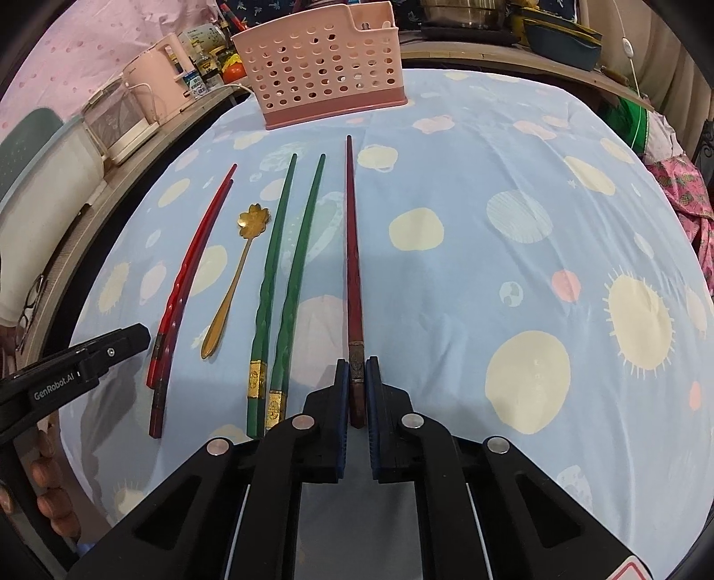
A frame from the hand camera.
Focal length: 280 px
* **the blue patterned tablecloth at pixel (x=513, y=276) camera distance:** 13.2 cm
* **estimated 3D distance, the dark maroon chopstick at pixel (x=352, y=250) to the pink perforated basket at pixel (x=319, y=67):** 24.5 cm
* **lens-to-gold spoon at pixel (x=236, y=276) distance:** 17.3 cm
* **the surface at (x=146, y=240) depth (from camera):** 23.4 cm
